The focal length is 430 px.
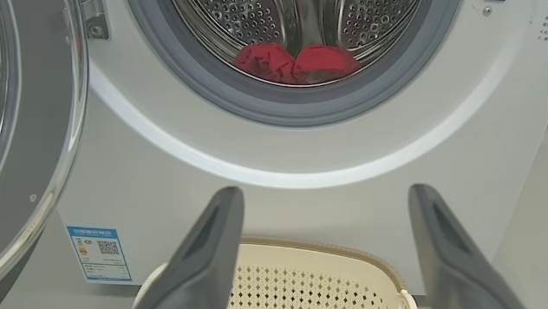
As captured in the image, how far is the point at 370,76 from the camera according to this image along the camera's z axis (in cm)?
43.5

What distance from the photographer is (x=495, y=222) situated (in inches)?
19.52

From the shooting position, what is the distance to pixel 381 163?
0.468 m

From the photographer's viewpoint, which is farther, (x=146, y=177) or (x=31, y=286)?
(x=31, y=286)

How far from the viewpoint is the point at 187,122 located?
1.552 feet

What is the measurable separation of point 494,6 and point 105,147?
16.53 inches

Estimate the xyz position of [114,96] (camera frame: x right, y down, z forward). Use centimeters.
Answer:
(-16.4, -5.8, 45.2)

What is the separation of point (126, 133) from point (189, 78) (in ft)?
0.296

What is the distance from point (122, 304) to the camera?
1.996ft

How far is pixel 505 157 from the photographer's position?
44.4 centimetres

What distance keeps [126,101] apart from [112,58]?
4.7 centimetres

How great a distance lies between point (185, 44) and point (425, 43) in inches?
9.38

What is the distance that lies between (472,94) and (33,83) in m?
0.385

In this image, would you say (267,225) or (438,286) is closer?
(438,286)

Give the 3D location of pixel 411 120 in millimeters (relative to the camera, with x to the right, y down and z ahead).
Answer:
(148, -35, 445)

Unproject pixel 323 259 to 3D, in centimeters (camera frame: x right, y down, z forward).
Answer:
(6.0, 13.0, 51.1)

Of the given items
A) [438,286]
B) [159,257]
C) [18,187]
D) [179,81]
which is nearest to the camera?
[438,286]

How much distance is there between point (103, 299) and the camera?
61.9 cm

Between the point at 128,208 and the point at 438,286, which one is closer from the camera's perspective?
the point at 438,286

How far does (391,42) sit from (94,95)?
1.016ft

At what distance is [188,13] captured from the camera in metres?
0.510

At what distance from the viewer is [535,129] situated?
42.3cm

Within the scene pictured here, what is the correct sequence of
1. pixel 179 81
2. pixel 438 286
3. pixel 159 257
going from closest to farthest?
pixel 438 286
pixel 179 81
pixel 159 257
